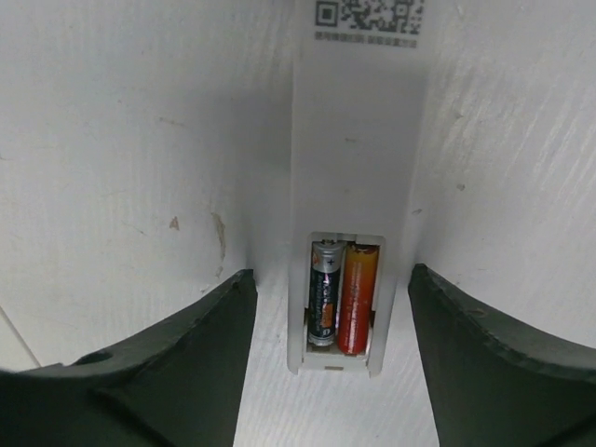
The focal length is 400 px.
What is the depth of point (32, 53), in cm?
11.9
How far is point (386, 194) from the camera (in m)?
0.118
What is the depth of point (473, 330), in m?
0.087
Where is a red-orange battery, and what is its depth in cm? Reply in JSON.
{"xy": [360, 263], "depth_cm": 13.0}
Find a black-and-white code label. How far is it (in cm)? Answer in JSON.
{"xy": [380, 22], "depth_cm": 9.8}
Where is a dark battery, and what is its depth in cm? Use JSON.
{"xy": [328, 249], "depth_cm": 12.7}
